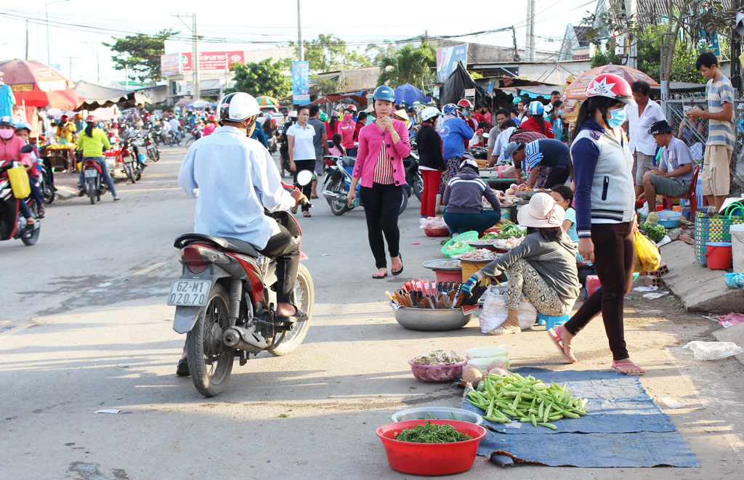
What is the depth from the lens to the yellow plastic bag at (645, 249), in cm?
553.5
